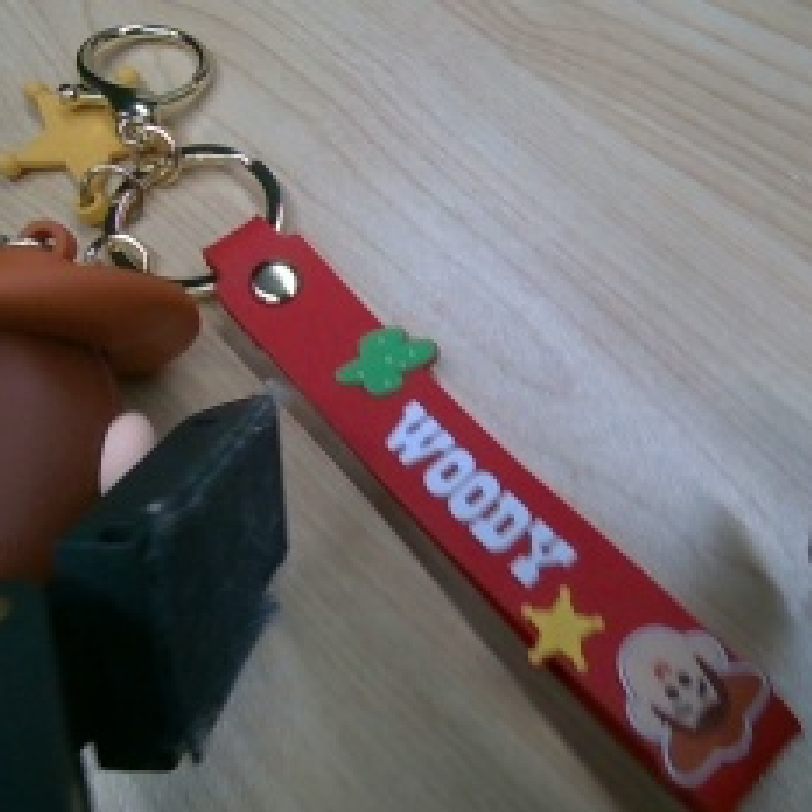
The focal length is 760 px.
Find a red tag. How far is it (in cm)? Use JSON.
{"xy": [691, 708], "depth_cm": 9.6}
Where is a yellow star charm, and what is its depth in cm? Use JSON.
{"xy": [565, 628], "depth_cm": 10.0}
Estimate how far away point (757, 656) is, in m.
0.11
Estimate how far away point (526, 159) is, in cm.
13.9
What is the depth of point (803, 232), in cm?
13.5
